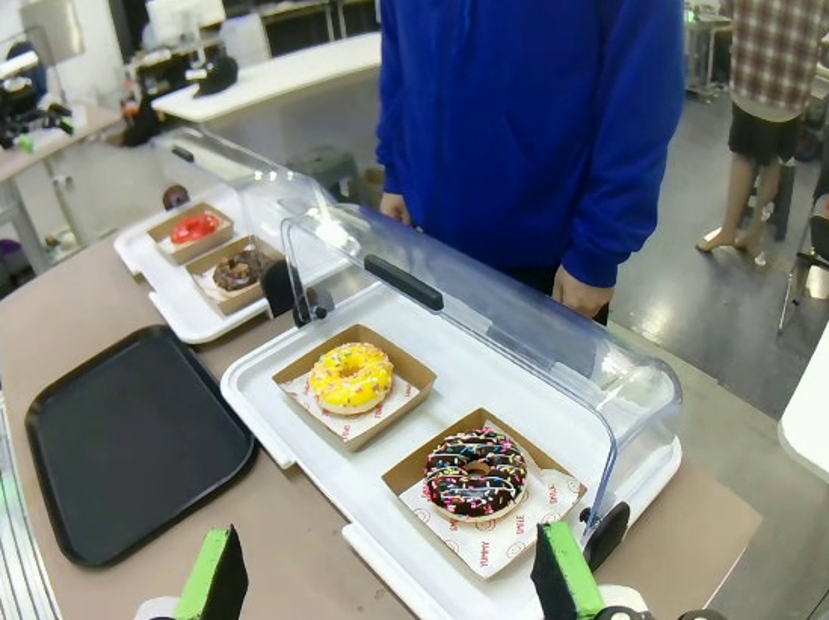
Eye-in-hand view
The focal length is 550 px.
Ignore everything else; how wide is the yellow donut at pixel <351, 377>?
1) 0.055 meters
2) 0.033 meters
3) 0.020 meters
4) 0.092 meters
4
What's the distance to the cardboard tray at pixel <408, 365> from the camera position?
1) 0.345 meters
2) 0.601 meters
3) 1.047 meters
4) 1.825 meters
2
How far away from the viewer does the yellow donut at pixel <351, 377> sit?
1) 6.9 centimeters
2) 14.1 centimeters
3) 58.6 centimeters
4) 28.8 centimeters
3
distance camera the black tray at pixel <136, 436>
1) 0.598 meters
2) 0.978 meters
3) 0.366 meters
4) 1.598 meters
1
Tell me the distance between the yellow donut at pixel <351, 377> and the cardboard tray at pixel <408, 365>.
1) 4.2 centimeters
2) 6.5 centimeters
2
